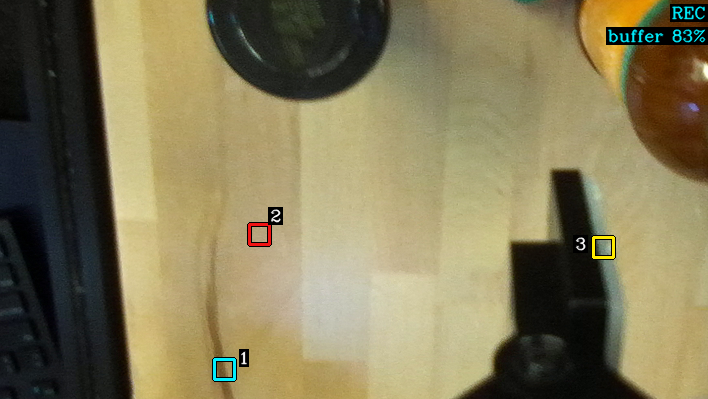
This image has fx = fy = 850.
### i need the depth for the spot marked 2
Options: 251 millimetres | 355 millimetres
355 millimetres

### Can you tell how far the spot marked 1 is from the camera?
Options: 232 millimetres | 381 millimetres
381 millimetres

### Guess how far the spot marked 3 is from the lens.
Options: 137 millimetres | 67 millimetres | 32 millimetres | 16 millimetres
137 millimetres

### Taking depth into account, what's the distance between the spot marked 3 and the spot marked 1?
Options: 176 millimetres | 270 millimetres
270 millimetres

